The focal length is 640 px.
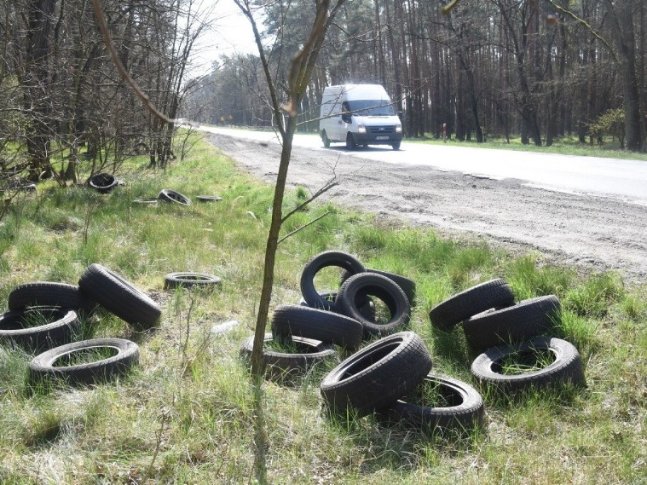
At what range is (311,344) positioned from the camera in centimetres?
489

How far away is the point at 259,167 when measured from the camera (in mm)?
20500

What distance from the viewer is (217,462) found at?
124 inches

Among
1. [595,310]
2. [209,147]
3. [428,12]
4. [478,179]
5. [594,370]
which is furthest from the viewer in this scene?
[428,12]

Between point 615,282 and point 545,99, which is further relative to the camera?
point 545,99

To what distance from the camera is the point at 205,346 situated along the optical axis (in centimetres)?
449

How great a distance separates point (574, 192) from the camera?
11420 mm

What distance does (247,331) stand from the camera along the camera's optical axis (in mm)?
5275

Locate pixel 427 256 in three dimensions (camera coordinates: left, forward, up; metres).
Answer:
(-1.20, 7.40, -0.16)

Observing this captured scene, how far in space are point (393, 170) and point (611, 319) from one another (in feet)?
40.4

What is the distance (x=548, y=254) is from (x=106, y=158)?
10530mm

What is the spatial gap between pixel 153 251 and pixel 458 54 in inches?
1446

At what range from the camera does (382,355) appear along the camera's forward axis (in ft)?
14.3

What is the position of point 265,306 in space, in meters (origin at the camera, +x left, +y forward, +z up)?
(0.35, 3.81, -0.38)

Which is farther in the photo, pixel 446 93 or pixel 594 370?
pixel 446 93

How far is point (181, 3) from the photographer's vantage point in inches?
644

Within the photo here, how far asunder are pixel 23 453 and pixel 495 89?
53.8m

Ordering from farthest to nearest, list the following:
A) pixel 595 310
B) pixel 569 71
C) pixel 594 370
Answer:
pixel 569 71 → pixel 595 310 → pixel 594 370

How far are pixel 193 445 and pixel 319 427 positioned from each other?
2.37 feet

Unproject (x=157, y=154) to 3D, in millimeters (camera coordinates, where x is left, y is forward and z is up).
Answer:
(5190, 19900, 2741)

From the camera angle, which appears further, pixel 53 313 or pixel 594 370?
pixel 53 313

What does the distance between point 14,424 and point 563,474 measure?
9.40 ft

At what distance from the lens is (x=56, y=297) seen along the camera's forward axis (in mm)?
5416
